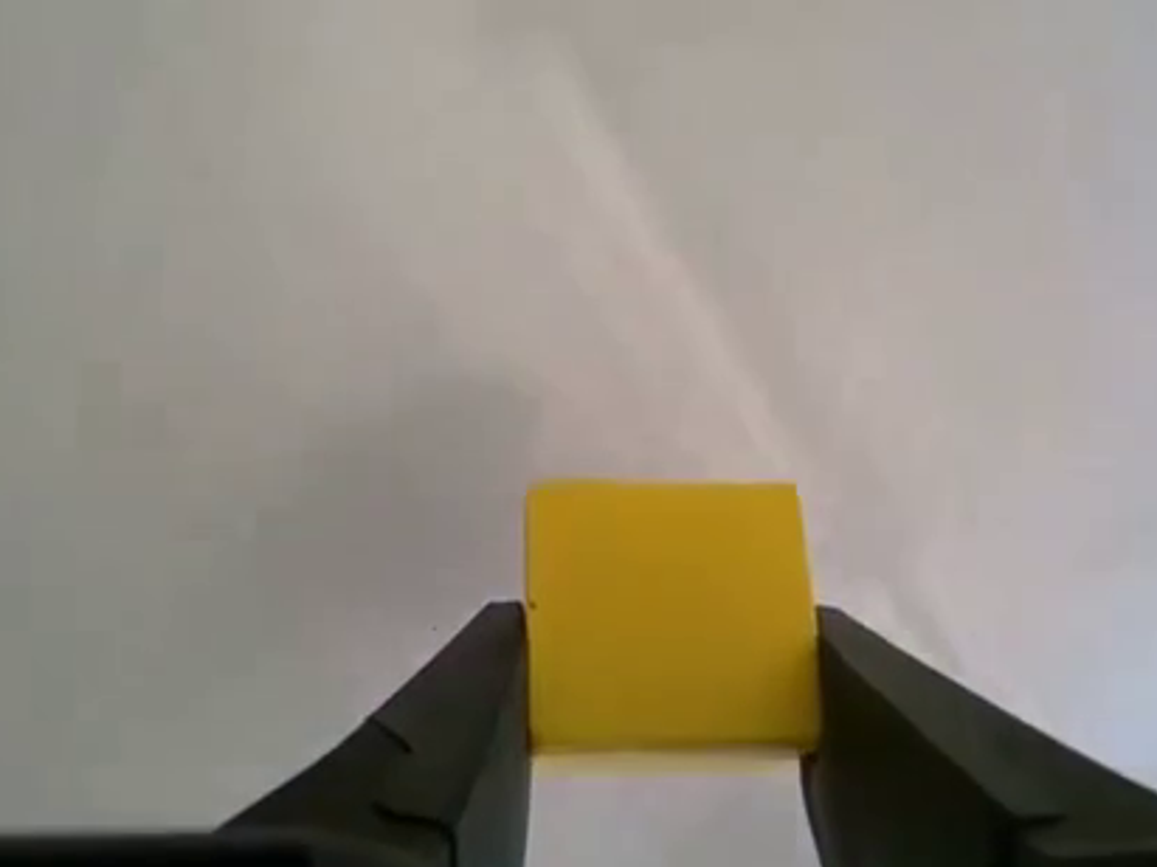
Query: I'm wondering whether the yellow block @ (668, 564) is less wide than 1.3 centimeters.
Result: no
